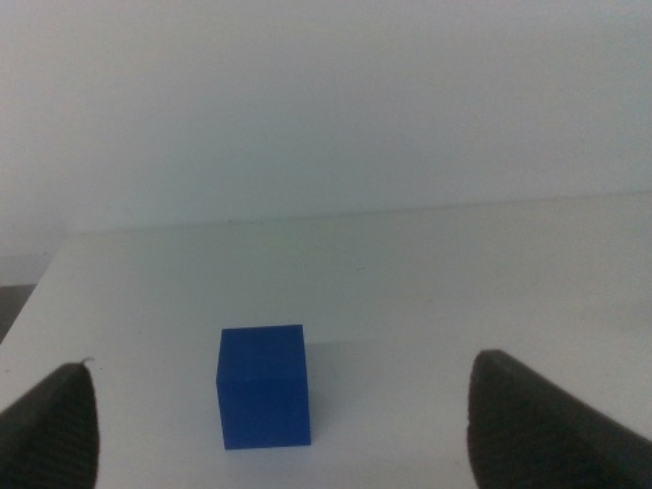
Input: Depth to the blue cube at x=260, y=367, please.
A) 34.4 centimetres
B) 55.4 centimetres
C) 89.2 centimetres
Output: A
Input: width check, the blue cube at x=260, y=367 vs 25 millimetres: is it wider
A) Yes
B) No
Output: A
